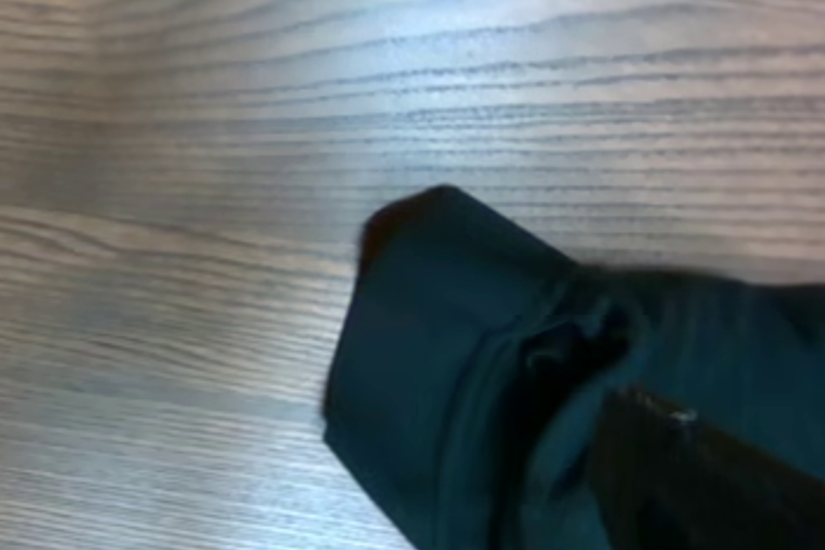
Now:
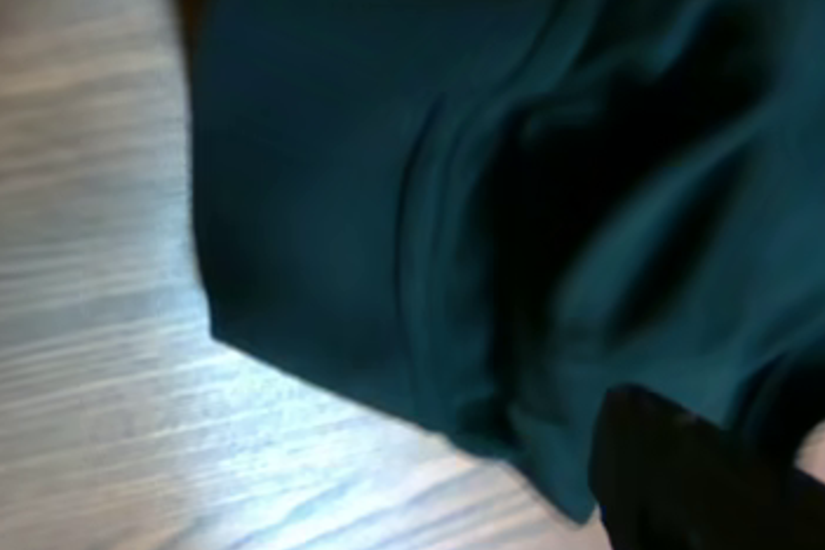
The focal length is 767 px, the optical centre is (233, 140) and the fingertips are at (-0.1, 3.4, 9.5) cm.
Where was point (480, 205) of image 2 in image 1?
[497, 414]
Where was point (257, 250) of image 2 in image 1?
[363, 396]
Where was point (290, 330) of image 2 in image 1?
[368, 455]
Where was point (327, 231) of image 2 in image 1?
[406, 398]
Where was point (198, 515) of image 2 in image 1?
out of view
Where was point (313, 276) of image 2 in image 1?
[391, 424]
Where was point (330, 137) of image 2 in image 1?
[421, 341]
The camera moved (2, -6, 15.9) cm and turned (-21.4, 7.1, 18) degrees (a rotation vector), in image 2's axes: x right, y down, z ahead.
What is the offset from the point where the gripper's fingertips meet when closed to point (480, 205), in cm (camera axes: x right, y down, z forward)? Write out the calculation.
Same point in image 1: (497, 414)
Lens distortion: small
With the camera's turn undone = (497, 414) rotated by (21.4, -7.1, -18) degrees = (409, 44)
Parallax in y = 44 - 205 = -161 px
Pixels from centre = 44 - 140 = -96 px
Depth = (focal length × move down - pixels from centre × move ahead) / parallax = (767 × (-6) - (-96) × 15.9) / (-161) = (-4602 - (-1526.4)) / (-161) = -3075.6 / (-161) = 19.1 cm
Right of the camera = (x - centre x) × depth / focal length = (480 - 233) × 19.1 / 767 = 6.2 cm
Down from the camera = (y - centre y) × depth / focal length = (205 - 140) × 19.1 / 767 = 1.6 cm
Offset = (right, down, depth) - fingertips = (6.2, 1.6, 19.1) - (-0.1, 3.4, 9.5) = (6.3, -1.8, 9.6) cm
Between the fingers? no
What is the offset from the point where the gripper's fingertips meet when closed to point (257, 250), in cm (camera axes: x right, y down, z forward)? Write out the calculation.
Same point in image 1: (363, 396)
Lens distortion: small
With the camera's turn undone = (363, 396) rotated by (21.4, -7.1, -18) degrees = (289, 68)
Parallax in y = 68 - 250 = -182 px
Pixels from centre = 68 - 140 = -72 px
Depth = (focal length × move down - pixels from centre × move ahead) / parallax = (767 × (-6) - (-72) × 15.9) / (-182) = (-4602 - (-1144.8)) / (-182) = -3457.2 / (-182) = 19.0 cm
Right of the camera = (x - centre x) × depth / focal length = (257 - 233) × 19.0 / 767 = 0.6 cm
Down from the camera = (y - centre y) × depth / focal length = (250 - 140) × 19.0 / 767 = 2.7 cm
Offset = (right, down, depth) - fingertips = (0.6, 2.7, 19.0) - (-0.1, 3.4, 9.5) = (0.7, -0.7, 9.5) cm
Between the fingers? no
